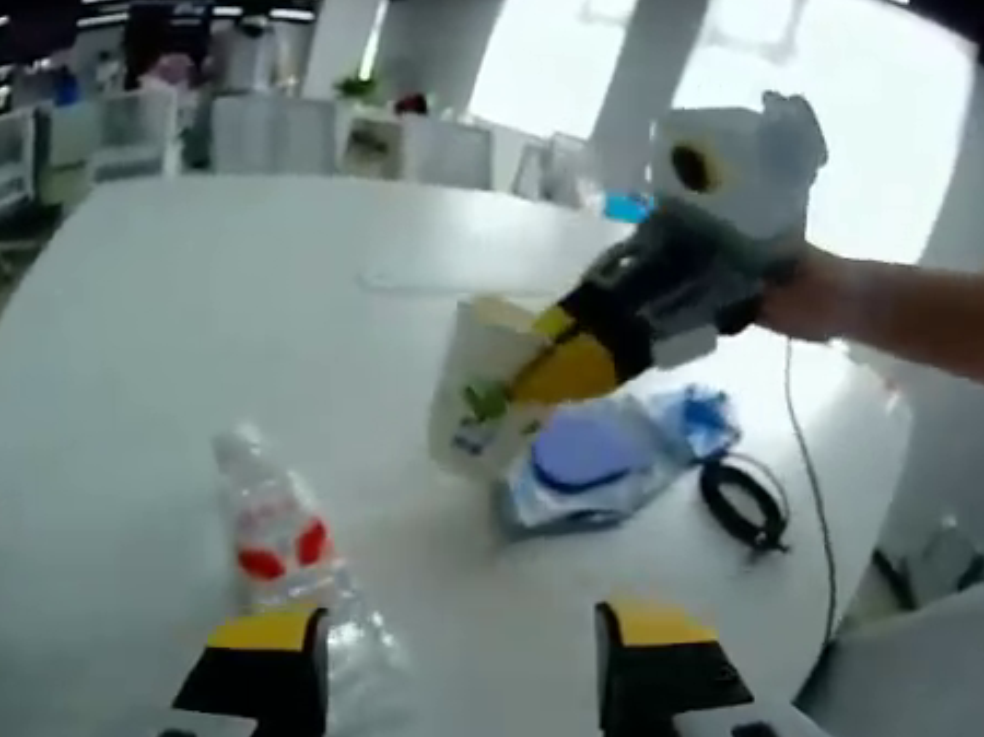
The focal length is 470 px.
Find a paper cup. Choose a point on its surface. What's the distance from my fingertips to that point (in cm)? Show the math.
Where the fingertips would meet: at (439, 591), depth ≈ 12.4 cm
Paper cup: at (479, 429), depth ≈ 22.9 cm
Forward = object depth − fingertip depth = 22.9 − 12.4 = 10.5 cm
Right of the fingertips ≈ 1.8 cm
Down from the fingertips ≈ -4.2 cm
Straight-line distance = √(forward² + right² + down²) = √(10.5² + 1.8² + (-4.2)²) = 11.5 cm
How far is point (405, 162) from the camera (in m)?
1.461
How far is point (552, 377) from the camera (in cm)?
20.3
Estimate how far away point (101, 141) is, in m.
1.499
